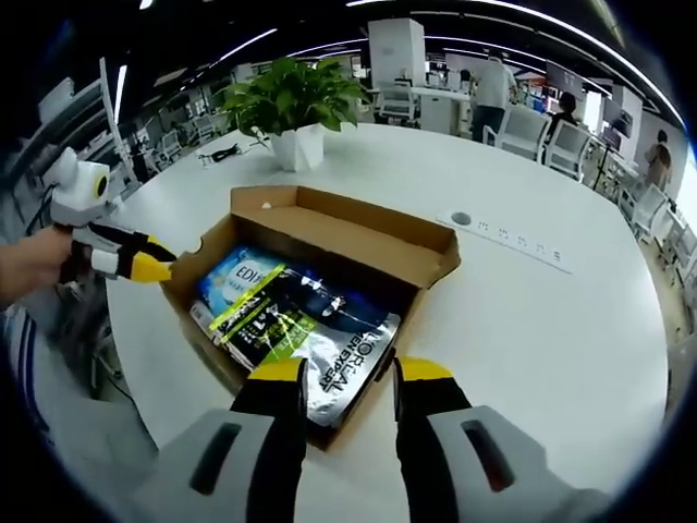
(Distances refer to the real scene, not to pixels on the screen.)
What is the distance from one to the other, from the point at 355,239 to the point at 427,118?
301.2 centimetres

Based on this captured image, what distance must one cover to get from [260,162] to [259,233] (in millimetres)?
534

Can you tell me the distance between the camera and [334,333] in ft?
0.648

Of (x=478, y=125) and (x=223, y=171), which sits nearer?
(x=223, y=171)

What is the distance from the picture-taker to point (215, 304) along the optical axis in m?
0.262

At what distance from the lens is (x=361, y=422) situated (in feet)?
0.622

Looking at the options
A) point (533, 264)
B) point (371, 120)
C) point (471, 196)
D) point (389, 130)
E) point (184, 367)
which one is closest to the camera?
point (184, 367)

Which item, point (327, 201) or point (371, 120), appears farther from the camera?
point (371, 120)

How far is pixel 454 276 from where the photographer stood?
306 millimetres

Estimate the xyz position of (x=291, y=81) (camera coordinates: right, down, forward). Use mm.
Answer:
(-141, -426, 422)

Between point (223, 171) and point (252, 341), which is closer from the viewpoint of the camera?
point (252, 341)

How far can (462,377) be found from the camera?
0.207m

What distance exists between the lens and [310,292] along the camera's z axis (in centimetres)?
23.9

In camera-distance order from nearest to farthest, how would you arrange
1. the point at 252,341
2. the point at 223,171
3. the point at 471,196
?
1. the point at 252,341
2. the point at 471,196
3. the point at 223,171

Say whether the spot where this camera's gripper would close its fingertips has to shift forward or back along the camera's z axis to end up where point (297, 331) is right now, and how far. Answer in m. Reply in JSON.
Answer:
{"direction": "forward", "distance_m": 0.072}

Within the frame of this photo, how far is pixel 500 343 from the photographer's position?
225 mm

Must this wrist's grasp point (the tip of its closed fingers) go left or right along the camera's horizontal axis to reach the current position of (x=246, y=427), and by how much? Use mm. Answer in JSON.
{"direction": "left", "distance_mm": 42}

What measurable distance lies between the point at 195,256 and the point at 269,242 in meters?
0.115

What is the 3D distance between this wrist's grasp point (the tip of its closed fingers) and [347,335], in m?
0.071

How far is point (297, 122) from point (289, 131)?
0.102 feet

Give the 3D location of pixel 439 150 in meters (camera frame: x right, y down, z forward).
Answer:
(0.291, -0.346, 0.649)

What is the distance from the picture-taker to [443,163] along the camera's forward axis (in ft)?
1.882

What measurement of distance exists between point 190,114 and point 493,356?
6840 millimetres

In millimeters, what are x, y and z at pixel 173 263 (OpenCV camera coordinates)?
(-239, 8, 245)

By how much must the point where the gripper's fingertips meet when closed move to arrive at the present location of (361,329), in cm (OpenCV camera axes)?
(-0.1, 1.0, 7.3)

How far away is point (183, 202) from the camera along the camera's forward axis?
598 mm

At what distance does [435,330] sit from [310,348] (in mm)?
152
